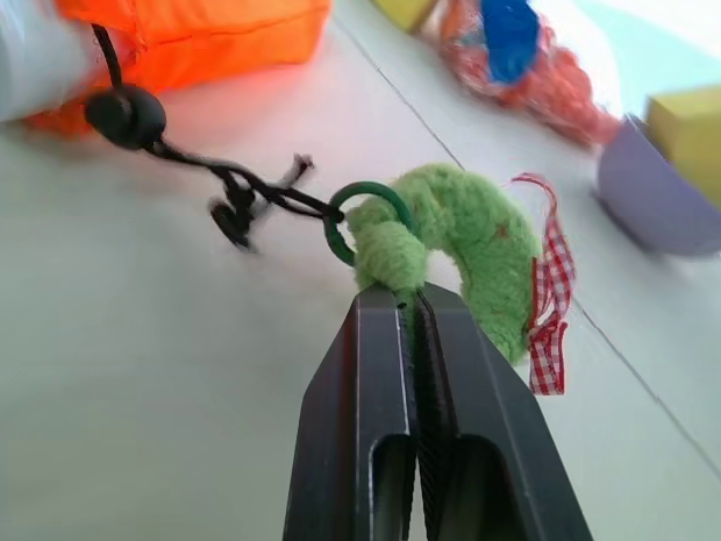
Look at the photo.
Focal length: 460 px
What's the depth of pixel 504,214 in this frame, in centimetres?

12.5cm or so.

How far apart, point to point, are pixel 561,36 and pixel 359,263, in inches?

16.1in or so.

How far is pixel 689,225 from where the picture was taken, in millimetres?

Pixel 689,225 sits about 331mm away.

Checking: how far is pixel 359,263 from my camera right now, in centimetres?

That's 10.6cm.

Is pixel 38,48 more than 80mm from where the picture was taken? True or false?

true

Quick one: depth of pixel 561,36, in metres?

Approximately 0.410m.

